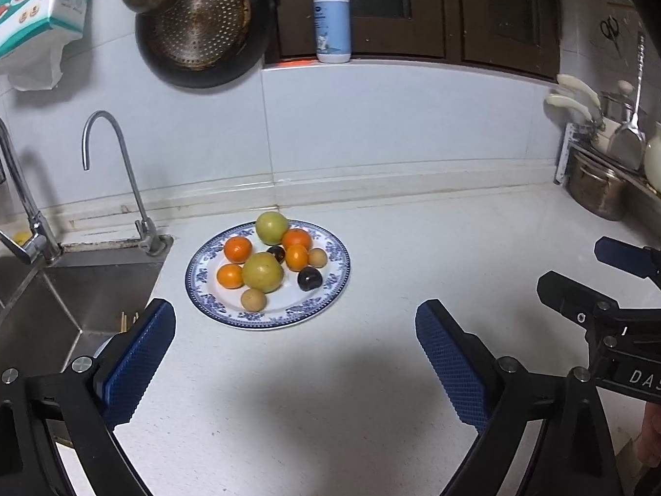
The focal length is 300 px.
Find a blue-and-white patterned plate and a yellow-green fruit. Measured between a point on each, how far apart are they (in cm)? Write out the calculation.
Blue-and-white patterned plate: at (292, 305), depth ≈ 33.8 cm
Yellow-green fruit: at (262, 272), depth ≈ 34.3 cm
Difference in the image plane ≈ 5.1 cm
Depth difference = 34.3 - 33.8 = 0.5 cm
Distance = √(difference in the image plane² + depth difference²) = √(5.1² + 0.5²) = 5.1 cm
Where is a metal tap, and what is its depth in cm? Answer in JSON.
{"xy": [42, 243], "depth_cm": 44.5}
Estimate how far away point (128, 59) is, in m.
0.41
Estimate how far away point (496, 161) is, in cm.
54.5
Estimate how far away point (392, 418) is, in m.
0.21
